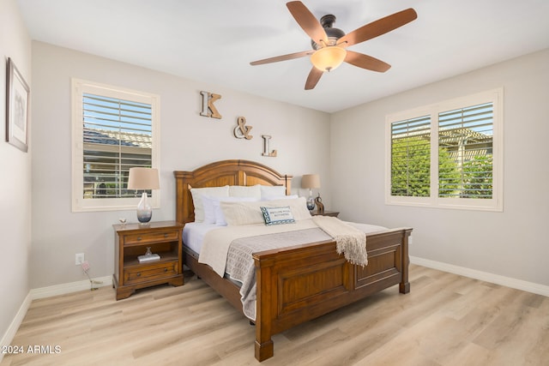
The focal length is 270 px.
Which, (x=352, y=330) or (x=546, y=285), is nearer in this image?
(x=352, y=330)

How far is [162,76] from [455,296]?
441 centimetres

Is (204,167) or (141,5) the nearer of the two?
(141,5)

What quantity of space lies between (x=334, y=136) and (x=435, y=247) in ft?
8.75

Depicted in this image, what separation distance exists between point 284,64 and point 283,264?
2.47m

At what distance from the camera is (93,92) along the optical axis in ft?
10.2

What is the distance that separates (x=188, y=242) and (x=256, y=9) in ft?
8.48

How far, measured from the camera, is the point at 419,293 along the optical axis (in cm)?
295

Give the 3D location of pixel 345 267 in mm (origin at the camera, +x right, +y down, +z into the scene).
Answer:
(633, 752, 2371)

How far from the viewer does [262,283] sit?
184 cm

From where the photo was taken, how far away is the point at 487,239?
3346 millimetres

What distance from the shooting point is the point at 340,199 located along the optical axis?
207 inches

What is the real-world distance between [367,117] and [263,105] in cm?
188

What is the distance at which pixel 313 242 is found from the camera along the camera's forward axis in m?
2.27

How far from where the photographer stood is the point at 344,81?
12.4ft

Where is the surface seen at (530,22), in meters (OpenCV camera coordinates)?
(2.37, -1.48, 2.45)

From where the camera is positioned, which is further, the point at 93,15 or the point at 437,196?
the point at 437,196

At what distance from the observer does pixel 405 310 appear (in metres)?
2.55

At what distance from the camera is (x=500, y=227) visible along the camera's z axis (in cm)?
324

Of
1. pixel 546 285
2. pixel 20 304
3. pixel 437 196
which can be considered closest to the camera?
pixel 20 304

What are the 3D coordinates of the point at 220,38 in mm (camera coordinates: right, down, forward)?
(-550, -1488, 2721)

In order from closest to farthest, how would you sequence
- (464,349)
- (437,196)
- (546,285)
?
(464,349), (546,285), (437,196)

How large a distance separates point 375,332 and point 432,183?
101 inches
